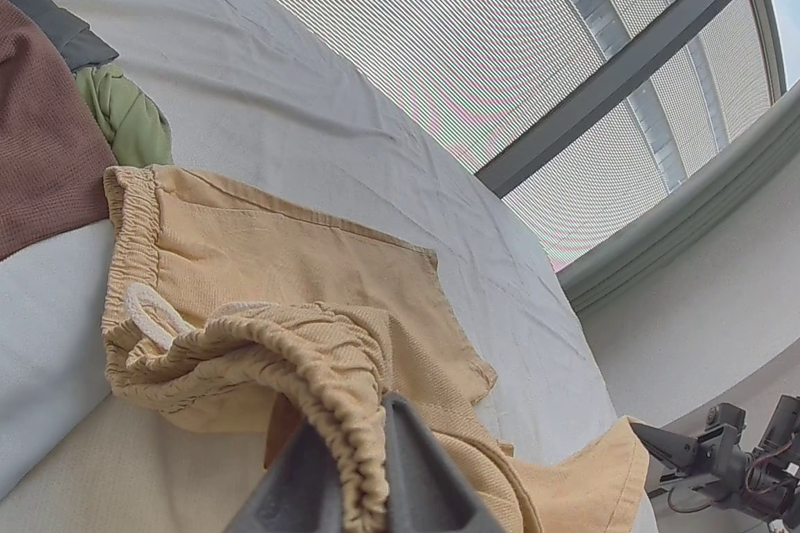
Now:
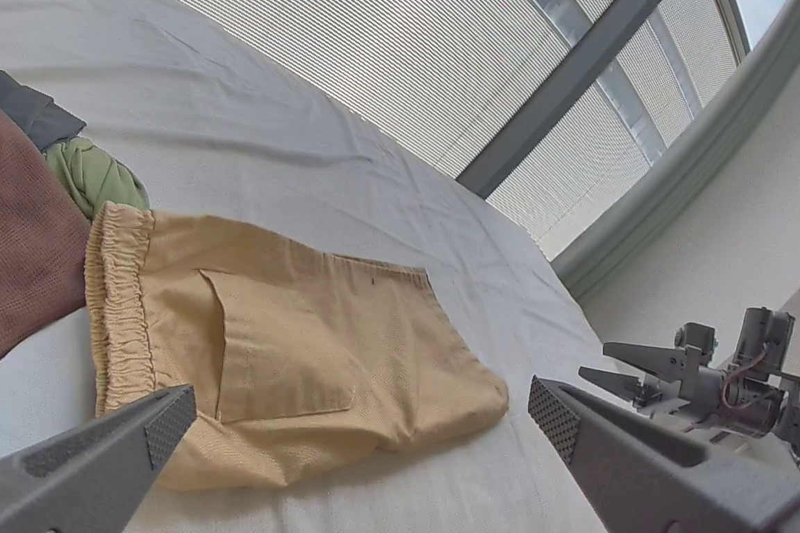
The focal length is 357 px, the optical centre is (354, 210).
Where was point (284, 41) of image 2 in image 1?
[321, 13]
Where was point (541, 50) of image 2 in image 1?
[576, 60]
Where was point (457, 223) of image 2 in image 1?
[470, 215]
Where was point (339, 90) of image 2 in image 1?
[369, 70]
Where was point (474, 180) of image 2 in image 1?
[492, 178]
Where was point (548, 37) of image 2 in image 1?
[585, 47]
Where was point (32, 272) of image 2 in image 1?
[45, 183]
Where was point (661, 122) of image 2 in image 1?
[687, 150]
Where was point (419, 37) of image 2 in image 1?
[457, 27]
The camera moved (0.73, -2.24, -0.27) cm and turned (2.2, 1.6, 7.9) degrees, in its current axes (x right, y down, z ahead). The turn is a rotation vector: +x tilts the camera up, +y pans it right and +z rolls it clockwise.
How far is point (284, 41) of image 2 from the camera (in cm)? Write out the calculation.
Same point in image 1: (321, 13)
Lens distortion: too large to triangulate
Depth by eye ≈ 106.7 cm
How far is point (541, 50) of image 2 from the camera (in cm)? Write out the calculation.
Same point in image 1: (576, 60)
Lens distortion: too large to triangulate
Depth by eye ≈ 118.7 cm
